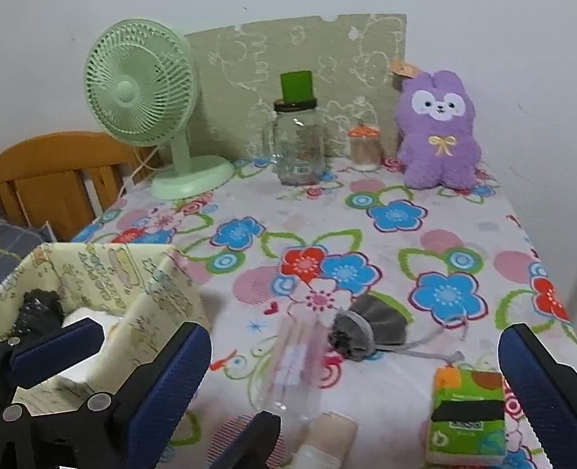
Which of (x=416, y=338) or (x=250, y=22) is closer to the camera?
(x=416, y=338)

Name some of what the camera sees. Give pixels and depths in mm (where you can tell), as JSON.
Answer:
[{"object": "rolled beige-and-white sock", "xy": [310, 466], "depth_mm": 190}, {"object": "yellow patterned fabric box", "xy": [154, 293], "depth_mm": 247}, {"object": "clear plastic pouch", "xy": [292, 368]}, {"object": "green tissue pack", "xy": [466, 420], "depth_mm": 190}, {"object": "grey drawstring pouch", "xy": [374, 327], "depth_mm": 268}]

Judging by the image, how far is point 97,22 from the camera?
0.654 metres

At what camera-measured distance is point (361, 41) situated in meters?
0.570

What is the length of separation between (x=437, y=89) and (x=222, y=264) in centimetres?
44.5

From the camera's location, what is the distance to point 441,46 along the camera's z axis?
0.533 m

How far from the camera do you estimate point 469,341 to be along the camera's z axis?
0.272 meters

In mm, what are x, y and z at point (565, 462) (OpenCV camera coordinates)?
(60, 54, 50)

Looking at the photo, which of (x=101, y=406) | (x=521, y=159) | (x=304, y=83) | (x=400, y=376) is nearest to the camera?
(x=101, y=406)

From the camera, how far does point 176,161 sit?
650 millimetres

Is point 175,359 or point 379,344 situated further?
point 379,344

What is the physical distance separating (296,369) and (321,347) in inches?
1.27

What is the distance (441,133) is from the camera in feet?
1.641

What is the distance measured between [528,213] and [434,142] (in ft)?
1.133

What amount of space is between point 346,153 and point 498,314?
1.563 ft

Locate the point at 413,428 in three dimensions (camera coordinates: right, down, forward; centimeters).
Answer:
(8.4, 14.1, 21.7)

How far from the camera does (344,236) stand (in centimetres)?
44.7

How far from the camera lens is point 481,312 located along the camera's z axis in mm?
298
